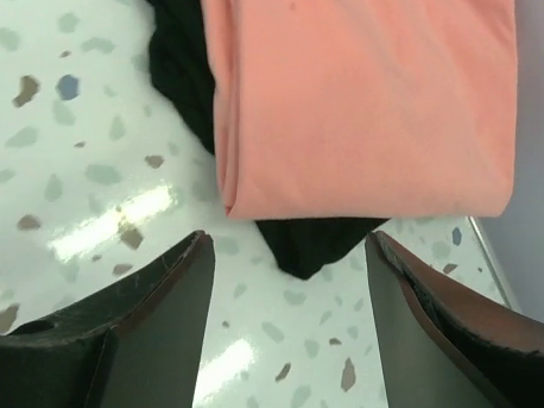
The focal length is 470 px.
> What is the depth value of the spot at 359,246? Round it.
36 cm
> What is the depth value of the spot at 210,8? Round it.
29 cm
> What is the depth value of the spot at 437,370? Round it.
8 cm
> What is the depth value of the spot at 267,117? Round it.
27 cm
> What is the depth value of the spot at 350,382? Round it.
34 cm
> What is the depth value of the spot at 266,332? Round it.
32 cm
